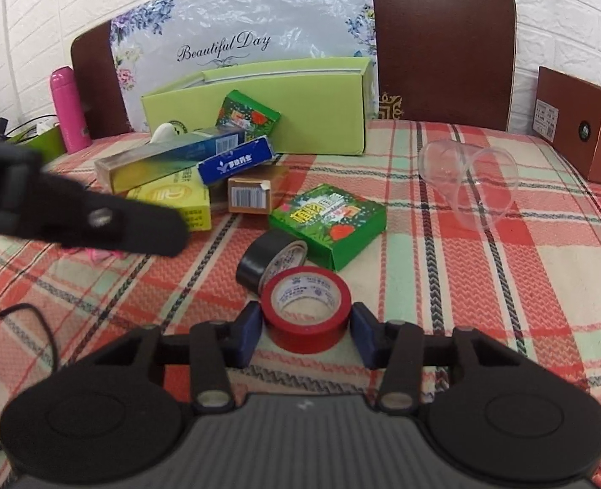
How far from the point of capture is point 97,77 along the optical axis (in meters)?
0.488

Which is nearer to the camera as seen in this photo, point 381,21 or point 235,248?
point 235,248

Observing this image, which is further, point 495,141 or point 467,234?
point 495,141

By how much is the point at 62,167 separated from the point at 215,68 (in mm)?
334

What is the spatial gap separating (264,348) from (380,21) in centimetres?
42.4

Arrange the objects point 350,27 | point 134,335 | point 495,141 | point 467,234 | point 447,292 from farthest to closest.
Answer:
point 350,27
point 495,141
point 467,234
point 447,292
point 134,335

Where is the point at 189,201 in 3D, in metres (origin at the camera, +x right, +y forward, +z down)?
(-0.077, 0.207, -0.029)

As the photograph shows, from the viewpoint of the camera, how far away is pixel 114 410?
47mm

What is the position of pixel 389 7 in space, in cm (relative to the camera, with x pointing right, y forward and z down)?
(12.1, 32.4, -32.2)

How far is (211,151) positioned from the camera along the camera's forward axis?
270 mm

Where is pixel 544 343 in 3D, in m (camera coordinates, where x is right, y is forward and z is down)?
(0.138, 0.132, 0.058)

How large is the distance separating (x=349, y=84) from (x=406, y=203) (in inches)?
4.95

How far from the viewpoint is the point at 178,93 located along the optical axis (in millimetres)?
315

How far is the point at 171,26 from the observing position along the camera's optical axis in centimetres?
39.9

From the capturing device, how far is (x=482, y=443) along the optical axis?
0.132ft

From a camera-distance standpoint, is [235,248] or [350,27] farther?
[350,27]

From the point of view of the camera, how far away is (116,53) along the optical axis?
440 millimetres

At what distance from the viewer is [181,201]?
8.10 inches

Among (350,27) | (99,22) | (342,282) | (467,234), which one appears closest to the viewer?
(342,282)

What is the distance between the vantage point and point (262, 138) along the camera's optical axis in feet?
0.683

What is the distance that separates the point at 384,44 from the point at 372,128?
13.2cm

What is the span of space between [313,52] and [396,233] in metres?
0.322

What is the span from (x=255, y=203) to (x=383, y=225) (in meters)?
0.092
